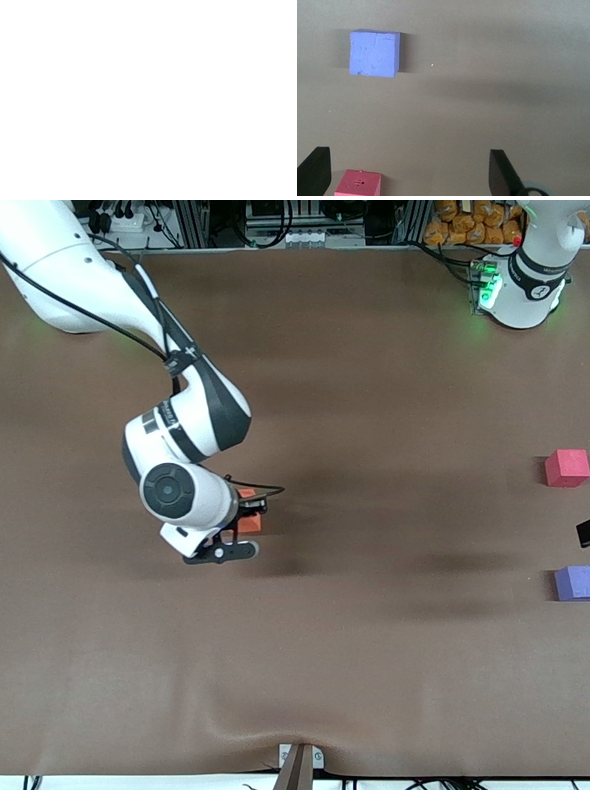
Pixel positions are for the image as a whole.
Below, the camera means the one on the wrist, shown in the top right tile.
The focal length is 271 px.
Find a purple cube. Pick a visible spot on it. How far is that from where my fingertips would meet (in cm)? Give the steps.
Where the fingertips would meet: pixel (410, 164), depth ≈ 16.4 cm
Purple cube: pixel (375, 54), depth ≈ 36.1 cm
Ahead = object depth − fingertip depth = 36.1 − 16.4 = 19.7 cm
Right of the fingertips ≈ -5.9 cm
Down from the fingertips ≈ -7.2 cm
Straight-line distance = √(ahead² + right² + down²) = √(19.7² + (-5.9)² + (-7.2)²) = 21.8 cm
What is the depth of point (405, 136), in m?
0.442
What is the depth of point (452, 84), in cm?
42.5
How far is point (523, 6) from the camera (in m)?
0.402
